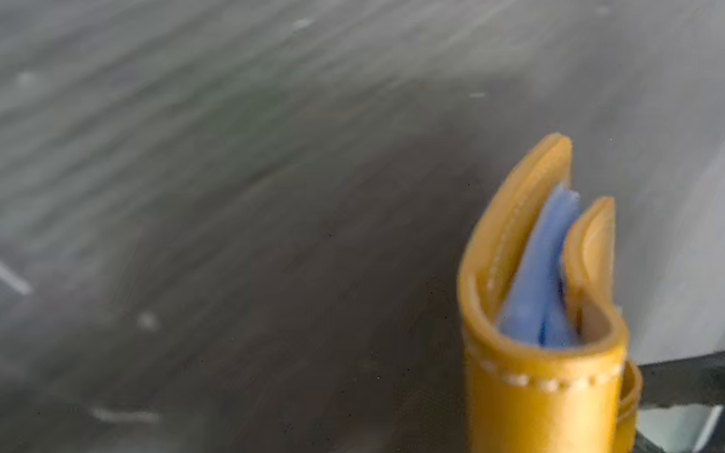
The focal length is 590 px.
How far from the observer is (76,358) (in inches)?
2.93

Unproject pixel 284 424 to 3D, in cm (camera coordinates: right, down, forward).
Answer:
(-1.1, 2.8, 9.5)

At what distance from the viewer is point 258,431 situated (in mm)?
93

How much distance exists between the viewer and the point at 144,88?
7.2 cm

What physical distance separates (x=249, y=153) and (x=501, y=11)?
0.172ft

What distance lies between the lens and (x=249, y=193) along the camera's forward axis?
83 millimetres

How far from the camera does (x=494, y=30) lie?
0.342 ft

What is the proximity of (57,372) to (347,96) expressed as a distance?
4.6cm

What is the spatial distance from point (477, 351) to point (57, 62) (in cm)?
4.8

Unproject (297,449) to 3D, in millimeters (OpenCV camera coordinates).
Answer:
(-9, 33, 99)

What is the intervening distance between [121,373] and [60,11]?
37 millimetres

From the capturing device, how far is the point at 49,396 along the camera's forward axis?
0.07 meters

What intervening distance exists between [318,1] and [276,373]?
0.05 m

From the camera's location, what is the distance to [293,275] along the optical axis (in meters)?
0.09

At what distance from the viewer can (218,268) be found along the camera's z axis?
8.2cm

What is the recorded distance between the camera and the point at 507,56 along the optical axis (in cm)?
10.8

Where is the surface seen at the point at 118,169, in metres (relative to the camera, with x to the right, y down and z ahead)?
(-0.024, -0.006, 0.072)
